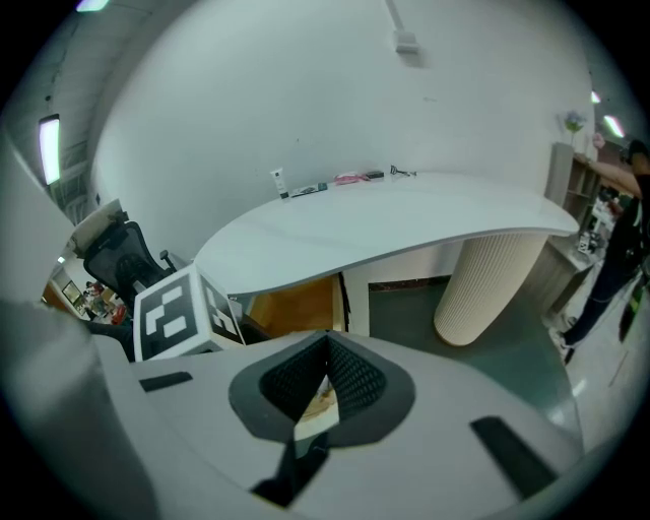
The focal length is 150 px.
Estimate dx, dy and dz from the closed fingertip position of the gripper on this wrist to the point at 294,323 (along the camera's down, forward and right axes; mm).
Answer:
(130, 292, -81)

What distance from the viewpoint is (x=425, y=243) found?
186 mm

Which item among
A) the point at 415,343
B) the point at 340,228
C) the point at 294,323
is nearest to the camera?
the point at 340,228

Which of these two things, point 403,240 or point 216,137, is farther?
point 216,137

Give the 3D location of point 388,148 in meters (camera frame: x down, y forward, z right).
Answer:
(-0.437, 0.518, 0.251)

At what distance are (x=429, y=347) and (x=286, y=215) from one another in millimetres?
904

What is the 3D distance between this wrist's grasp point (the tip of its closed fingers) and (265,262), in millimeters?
159

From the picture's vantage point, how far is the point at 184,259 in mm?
1076

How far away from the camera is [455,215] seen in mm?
224

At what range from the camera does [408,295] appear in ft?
3.016

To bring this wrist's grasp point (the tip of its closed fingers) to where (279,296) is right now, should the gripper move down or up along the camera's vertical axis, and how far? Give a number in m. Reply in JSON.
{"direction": "down", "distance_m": 0.062}

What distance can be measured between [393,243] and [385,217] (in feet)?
0.284

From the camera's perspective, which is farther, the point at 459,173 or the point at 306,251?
the point at 459,173

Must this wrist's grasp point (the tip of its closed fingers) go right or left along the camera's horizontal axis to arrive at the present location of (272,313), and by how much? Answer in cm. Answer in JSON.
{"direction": "left", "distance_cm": 14.9}

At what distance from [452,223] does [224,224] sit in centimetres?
103.0

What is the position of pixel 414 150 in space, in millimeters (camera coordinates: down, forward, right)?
(-435, 502, 363)

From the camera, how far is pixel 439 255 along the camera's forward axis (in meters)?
0.781

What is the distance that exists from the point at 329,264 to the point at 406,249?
4.09 inches

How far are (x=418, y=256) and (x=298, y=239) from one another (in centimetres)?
79.1

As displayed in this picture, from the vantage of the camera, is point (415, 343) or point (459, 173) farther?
point (415, 343)

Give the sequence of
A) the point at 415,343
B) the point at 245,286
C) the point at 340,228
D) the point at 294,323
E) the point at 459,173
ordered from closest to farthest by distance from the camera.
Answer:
the point at 245,286
the point at 340,228
the point at 294,323
the point at 459,173
the point at 415,343

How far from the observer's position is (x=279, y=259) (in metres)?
0.230

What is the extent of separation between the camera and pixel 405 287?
95.4 centimetres

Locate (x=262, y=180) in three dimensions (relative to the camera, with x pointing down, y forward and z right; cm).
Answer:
(-36.3, 65.0, -30.0)

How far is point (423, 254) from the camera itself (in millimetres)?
793

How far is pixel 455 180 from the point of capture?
0.414m

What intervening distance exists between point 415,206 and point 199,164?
0.994 meters
